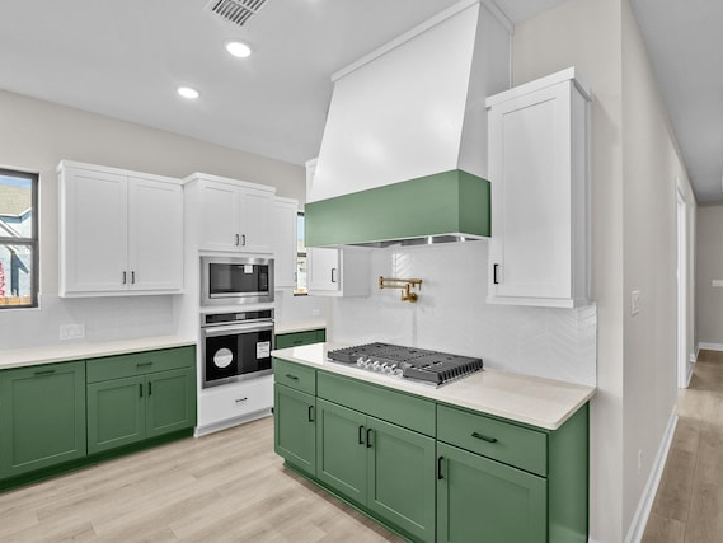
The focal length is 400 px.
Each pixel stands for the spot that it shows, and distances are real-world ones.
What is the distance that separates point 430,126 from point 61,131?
323 centimetres

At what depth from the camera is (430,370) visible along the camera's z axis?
2.11 metres

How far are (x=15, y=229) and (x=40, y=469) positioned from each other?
73.8 inches

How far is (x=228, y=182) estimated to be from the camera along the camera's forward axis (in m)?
3.90

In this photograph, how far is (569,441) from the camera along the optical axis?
1797 mm

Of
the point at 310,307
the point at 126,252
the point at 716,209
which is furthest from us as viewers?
the point at 716,209

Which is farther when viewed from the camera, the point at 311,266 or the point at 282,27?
the point at 311,266

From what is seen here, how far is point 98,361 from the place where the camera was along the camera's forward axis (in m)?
3.17

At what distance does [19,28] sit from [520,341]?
348 cm

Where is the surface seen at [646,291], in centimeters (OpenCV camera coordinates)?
(176, 13, 244)

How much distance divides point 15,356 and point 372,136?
9.82 feet

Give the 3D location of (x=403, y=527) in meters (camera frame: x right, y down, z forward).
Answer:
(0.22, 1.35, 2.12)

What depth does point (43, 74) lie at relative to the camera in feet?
9.80

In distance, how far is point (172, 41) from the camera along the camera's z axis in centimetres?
255

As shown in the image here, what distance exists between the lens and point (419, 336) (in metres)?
2.83

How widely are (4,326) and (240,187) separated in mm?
2159

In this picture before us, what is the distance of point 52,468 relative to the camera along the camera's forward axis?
119 inches

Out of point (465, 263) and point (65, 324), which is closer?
point (465, 263)

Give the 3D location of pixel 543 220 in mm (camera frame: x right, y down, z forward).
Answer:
(868, -243, 1896)

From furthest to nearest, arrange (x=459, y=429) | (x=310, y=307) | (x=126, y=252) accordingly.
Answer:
(x=310, y=307) → (x=126, y=252) → (x=459, y=429)

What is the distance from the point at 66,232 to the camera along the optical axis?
3279 mm

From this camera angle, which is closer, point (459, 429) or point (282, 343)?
point (459, 429)

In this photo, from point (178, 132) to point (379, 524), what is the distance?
154 inches
